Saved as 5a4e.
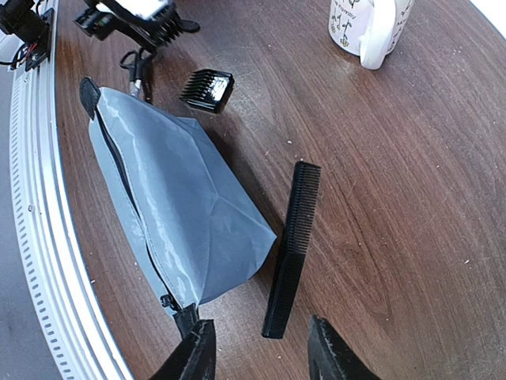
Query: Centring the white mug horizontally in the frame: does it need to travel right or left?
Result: left
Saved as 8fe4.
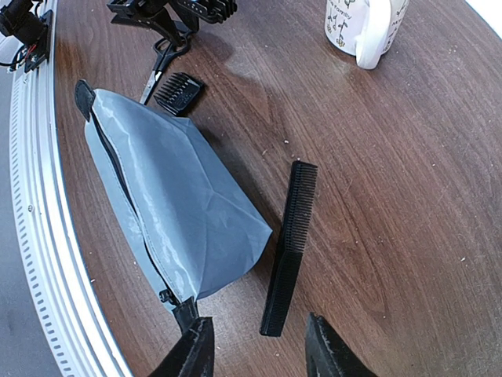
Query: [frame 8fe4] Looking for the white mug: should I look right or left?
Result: right
